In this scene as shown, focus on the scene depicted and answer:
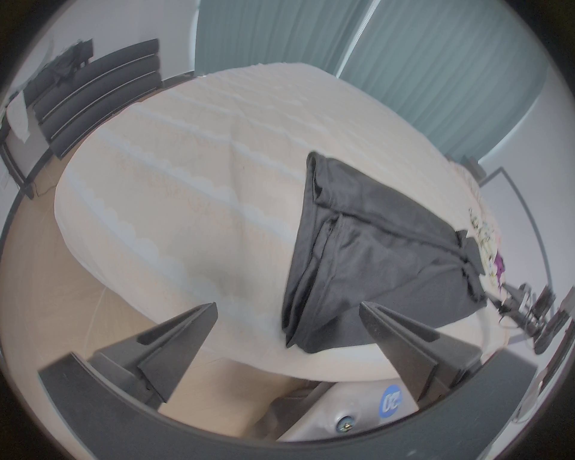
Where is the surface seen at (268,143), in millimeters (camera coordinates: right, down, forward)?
(-26, -121, 199)

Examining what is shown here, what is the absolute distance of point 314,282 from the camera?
0.12 metres

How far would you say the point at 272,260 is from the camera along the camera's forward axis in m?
0.13

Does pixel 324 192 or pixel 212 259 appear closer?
pixel 212 259

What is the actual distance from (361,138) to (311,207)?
28.2 cm

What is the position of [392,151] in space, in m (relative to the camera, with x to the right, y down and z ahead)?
(0.285, -0.213, 0.344)

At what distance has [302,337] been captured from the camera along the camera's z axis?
0.10 m

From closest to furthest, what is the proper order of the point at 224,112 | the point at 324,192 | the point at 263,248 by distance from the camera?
the point at 263,248, the point at 324,192, the point at 224,112

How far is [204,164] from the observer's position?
151 mm

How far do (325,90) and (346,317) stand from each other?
699 millimetres

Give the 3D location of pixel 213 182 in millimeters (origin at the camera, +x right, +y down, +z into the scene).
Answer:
(-73, -48, 144)

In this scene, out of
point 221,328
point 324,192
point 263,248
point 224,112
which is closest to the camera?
point 221,328

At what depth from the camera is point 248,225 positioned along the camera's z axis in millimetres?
136

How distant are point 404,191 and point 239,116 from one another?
335mm

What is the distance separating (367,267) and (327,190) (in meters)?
0.09

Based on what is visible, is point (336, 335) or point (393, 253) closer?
point (336, 335)

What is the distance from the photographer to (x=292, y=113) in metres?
0.27

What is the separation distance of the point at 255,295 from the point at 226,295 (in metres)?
0.02

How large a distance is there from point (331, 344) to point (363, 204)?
153 mm

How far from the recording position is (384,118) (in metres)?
0.55

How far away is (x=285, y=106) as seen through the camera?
276 mm

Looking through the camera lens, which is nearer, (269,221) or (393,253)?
(269,221)

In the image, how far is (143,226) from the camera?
0.10 metres
